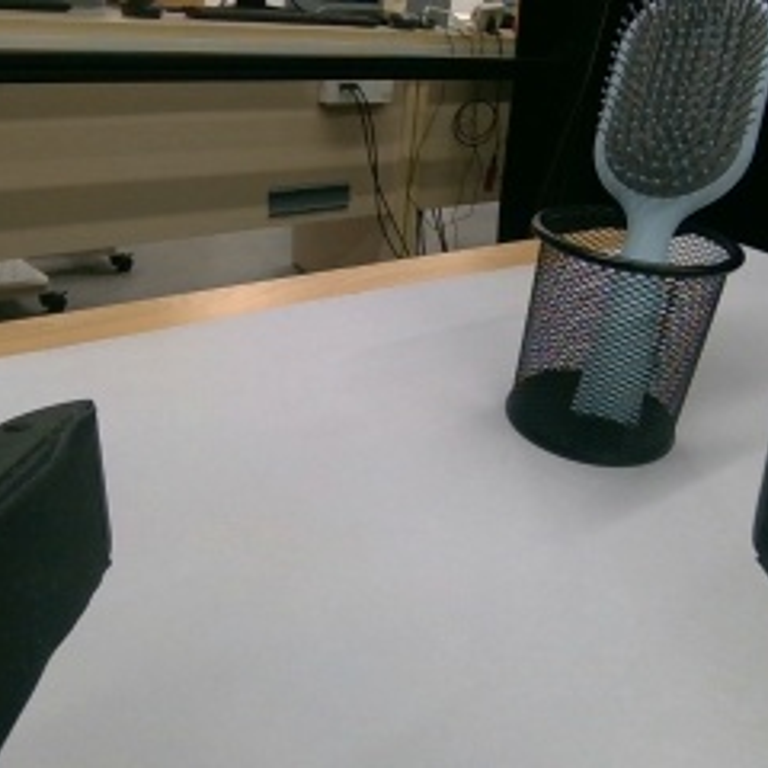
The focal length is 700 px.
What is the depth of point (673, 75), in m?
0.316
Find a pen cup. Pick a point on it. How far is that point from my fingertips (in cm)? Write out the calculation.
Where the fingertips would meet: at (415, 430), depth ≈ 11.4 cm
Pen cup: at (622, 312), depth ≈ 28.3 cm
Ahead = object depth − fingertip depth = 28.3 − 11.4 = 16.9 cm
Right of the fingertips ≈ 9.9 cm
Down from the fingertips ≈ -3.7 cm
Distance = √(ahead² + right² + down²) = √(16.9² + 9.9² + (-3.7)²) = 19.9 cm
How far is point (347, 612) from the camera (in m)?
0.235
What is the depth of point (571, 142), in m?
1.371
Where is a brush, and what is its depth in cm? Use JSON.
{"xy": [686, 88], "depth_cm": 31.4}
